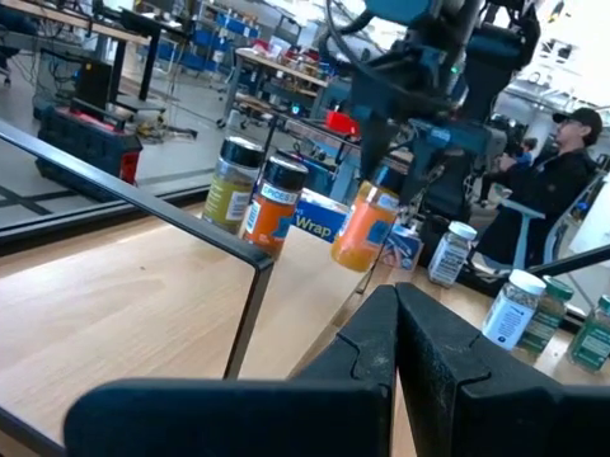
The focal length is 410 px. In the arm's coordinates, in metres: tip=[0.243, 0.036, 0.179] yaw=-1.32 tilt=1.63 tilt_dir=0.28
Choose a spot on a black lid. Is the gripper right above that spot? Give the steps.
Black lid: at (243, 152)
Where the gripper would land: below the picture
Error right in the picture ~ -0.122 m
Error up in the picture ~ 0.338 m
Picture right, in the arm's axes = (cos(yaw), sin(yaw)) = (cos(-1.32), sin(-1.32)) = (0.248, -0.969)
Picture up, in the arm's axes = (-sin(yaw), cos(yaw)) = (0.969, 0.248)
Move = error right * picture right + error up * picture up = -0.122 * (0.248, -0.969) + 0.338 * (0.969, 0.248) = (0.297, 0.202) m
New position = tip + move = (0.243, 0.036) + (0.297, 0.202) = (0.540, 0.238) m
Length of the move = sqrt(0.297**2 + 0.202**2) = 0.359 m
Lined up (within 0.02 m)? 0.359 >= 0.02, so no
